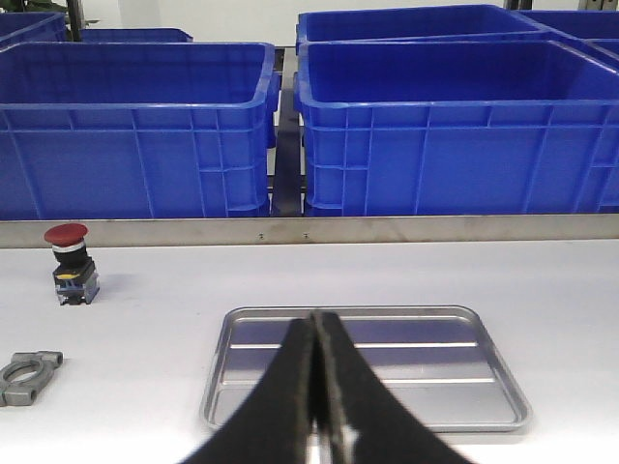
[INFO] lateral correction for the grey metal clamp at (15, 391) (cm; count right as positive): -22
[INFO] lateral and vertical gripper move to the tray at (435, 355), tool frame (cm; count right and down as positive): +11, +18
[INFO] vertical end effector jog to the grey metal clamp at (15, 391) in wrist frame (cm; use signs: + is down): +17
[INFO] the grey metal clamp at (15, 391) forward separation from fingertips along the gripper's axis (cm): 19
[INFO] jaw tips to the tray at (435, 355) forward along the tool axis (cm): 24
